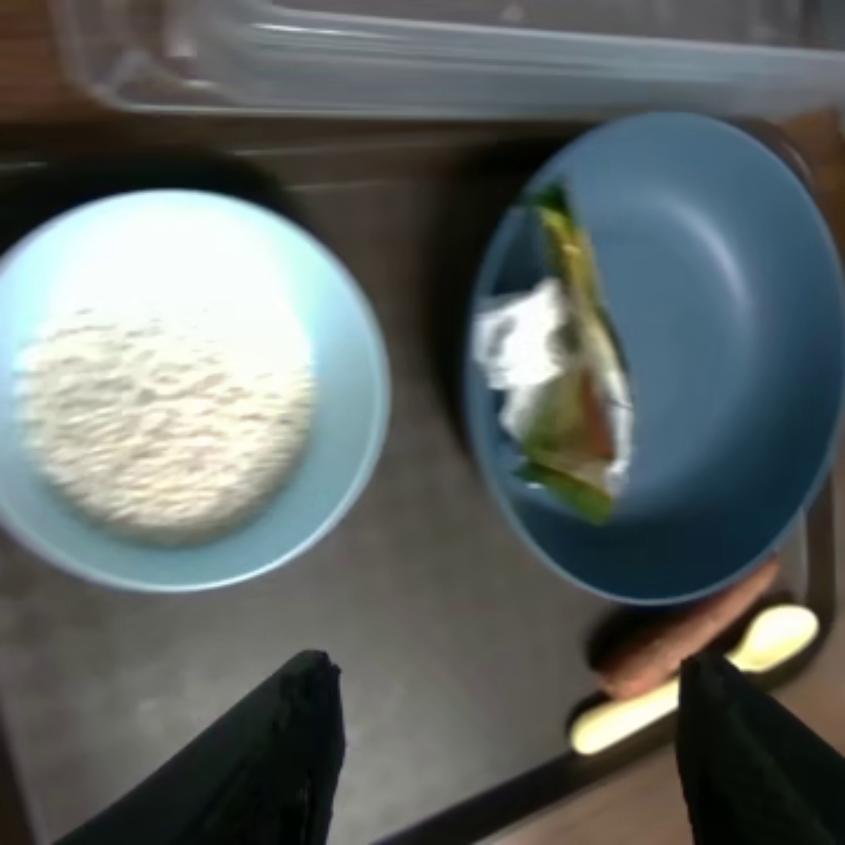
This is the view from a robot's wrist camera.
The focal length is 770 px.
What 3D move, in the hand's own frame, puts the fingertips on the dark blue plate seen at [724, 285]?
0.107 m to the right, 0.030 m down, 0.292 m forward.
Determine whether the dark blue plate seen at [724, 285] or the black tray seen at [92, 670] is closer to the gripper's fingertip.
The black tray.
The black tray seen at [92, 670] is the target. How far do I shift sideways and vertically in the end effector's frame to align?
0.143 m to the left, 0.121 m down.
